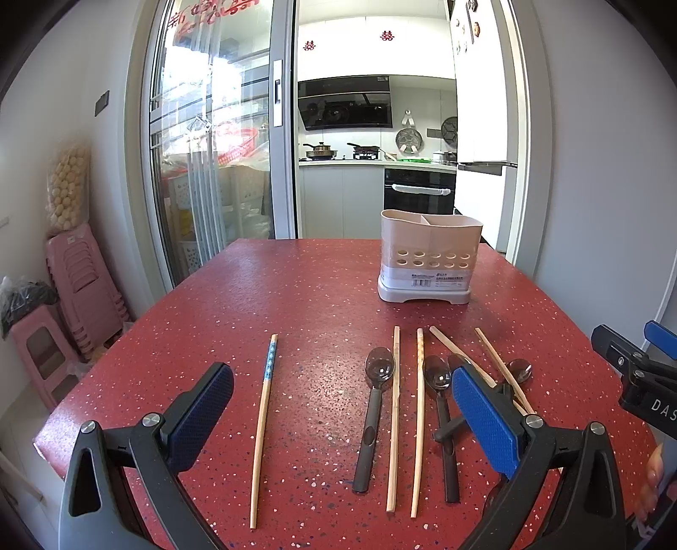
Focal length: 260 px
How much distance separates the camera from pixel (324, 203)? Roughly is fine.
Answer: Approximately 2.15 m.
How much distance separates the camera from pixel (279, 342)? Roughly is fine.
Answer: Approximately 0.32 m.
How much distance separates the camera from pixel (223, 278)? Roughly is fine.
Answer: Approximately 0.50 m.
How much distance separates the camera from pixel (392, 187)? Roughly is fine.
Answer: Approximately 1.93 m.
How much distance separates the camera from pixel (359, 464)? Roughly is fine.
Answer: Approximately 0.18 m.
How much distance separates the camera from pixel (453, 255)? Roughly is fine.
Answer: Approximately 0.36 m.
